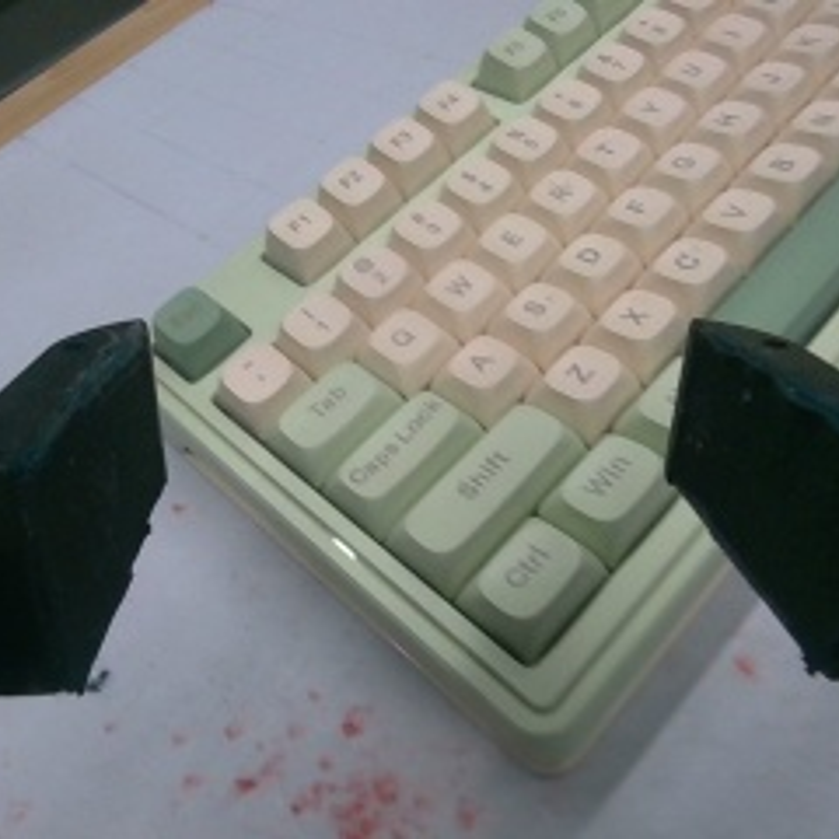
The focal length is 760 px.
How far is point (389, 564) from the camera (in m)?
0.146
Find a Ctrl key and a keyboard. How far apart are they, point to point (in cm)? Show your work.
Ctrl key: at (522, 599), depth ≈ 13.0 cm
Keyboard: at (746, 162), depth ≈ 18.5 cm
Offset in the image plane ≈ 11.5 cm
Depth offset = 18.5 - 13.0 = 5.5 cm
Straight-line distance = sqrt(offset in the image plane^2 + depth offset^2) = sqrt(11.5^2 + 5.5^2) = 12.7 cm
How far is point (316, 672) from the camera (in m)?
0.161
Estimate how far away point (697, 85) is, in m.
0.197
